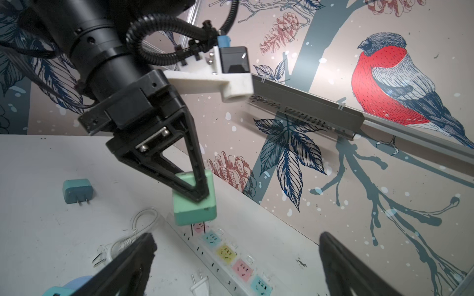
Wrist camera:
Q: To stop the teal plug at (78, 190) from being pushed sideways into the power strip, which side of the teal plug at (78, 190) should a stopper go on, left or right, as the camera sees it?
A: right
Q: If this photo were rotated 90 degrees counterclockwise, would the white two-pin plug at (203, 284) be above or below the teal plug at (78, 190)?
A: above
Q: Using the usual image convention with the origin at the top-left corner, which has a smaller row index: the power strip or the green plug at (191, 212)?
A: the green plug
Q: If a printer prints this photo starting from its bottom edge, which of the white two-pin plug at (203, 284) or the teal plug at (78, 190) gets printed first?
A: the white two-pin plug
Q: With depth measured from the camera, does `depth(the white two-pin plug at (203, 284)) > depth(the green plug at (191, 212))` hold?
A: yes
